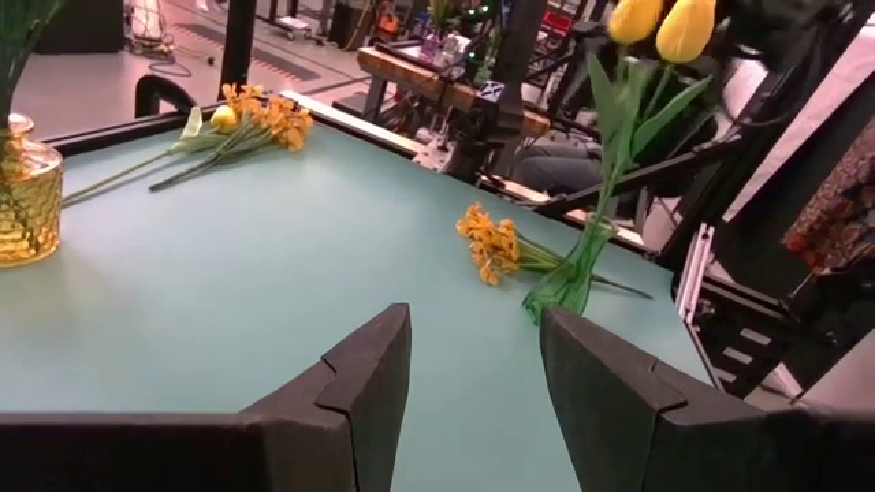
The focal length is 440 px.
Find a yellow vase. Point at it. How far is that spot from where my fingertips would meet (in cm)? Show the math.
Where the fingertips would meet: at (481, 327), depth ≈ 11.0 cm
Yellow vase: at (32, 161), depth ≈ 31.1 cm
Forward = object depth - fingertip depth = 31.1 - 11.0 = 20.1 cm
Right of the fingertips ≈ -30.0 cm
Down from the fingertips ≈ -8.2 cm
Distance = √(forward² + right² + down²) = √(20.1² + (-30.0)² + (-8.2)²) = 37.0 cm
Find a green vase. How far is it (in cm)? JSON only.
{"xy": [561, 289], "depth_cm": 48.7}
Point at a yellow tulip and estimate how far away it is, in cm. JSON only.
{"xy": [688, 25], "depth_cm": 33.4}
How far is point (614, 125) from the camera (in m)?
0.378
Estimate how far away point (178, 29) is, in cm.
430.7
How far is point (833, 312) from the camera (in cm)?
67.7
